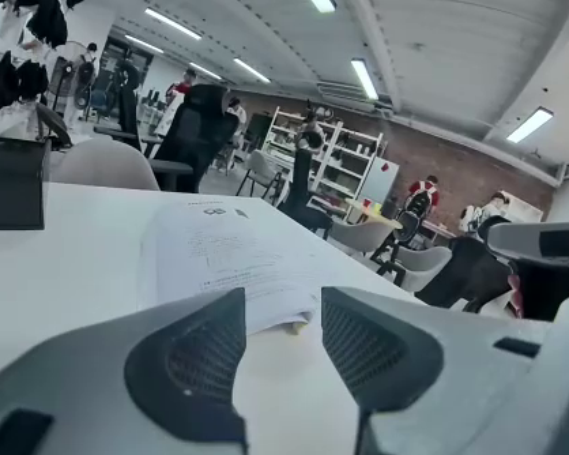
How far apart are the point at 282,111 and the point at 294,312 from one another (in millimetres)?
5166

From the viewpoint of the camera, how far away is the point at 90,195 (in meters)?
0.27

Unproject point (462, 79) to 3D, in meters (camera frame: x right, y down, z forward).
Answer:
(2.459, -1.875, 1.805)

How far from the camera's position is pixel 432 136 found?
11.263 feet

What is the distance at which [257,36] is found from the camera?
2.70 metres

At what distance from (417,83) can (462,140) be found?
5.138 ft

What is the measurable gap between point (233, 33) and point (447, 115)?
4.46 meters

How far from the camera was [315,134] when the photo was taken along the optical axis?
155.7cm

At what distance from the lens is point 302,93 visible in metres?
4.28

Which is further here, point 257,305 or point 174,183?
point 174,183

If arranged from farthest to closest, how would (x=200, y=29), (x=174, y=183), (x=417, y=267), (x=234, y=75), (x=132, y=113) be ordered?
(x=234, y=75)
(x=200, y=29)
(x=417, y=267)
(x=132, y=113)
(x=174, y=183)

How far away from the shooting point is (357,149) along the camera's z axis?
3.85 metres

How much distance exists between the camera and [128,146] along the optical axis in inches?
20.47

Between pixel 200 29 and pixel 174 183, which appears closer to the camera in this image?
pixel 174 183

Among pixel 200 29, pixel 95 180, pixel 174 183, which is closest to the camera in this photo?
pixel 95 180

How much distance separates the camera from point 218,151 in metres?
0.96

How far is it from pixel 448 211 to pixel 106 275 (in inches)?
189.47

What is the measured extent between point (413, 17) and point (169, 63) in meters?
5.16

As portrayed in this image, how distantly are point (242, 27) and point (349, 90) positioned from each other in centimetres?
246.7

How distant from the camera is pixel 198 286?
20.1cm

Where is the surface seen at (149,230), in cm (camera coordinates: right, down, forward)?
(-20.1, 1.1, 27.6)

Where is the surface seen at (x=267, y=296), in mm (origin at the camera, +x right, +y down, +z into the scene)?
(-17, 69, 206)

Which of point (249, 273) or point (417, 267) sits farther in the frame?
point (417, 267)
